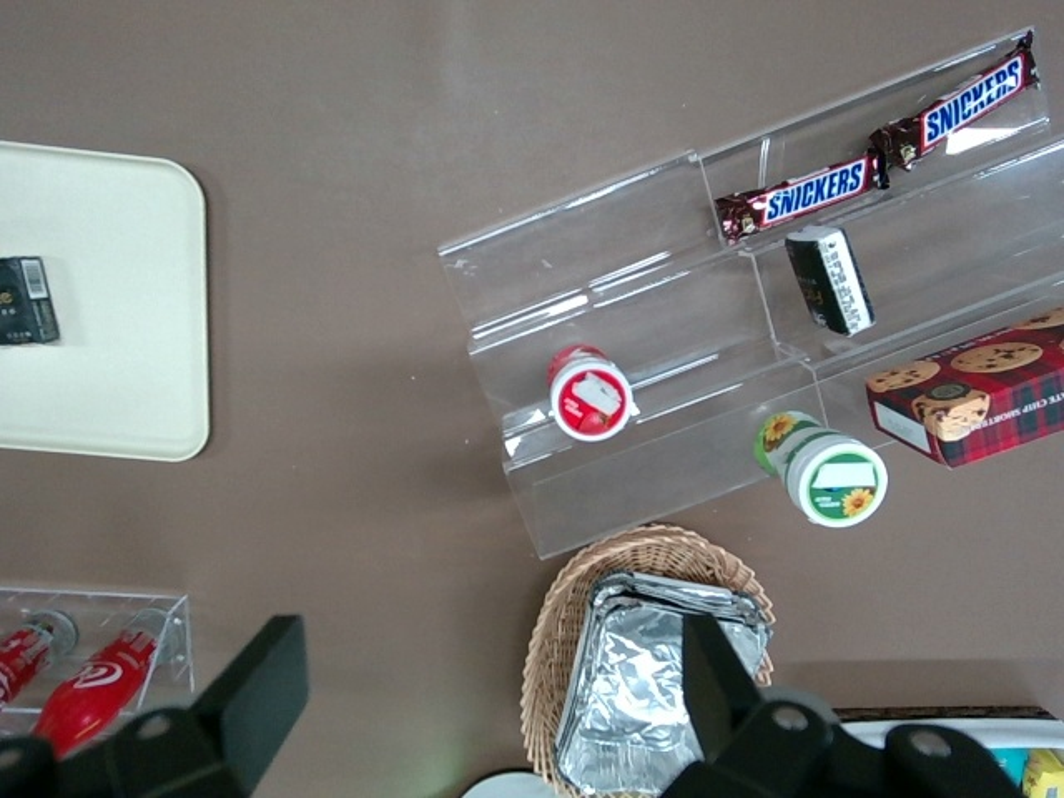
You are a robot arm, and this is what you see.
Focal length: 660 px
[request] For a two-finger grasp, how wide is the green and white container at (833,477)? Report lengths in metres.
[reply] approx. 0.047 meters
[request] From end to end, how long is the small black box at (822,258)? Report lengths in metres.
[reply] approx. 0.080 meters
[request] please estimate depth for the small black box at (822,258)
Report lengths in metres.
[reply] approx. 0.438 meters
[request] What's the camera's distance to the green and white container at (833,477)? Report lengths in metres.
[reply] approx. 0.368 meters
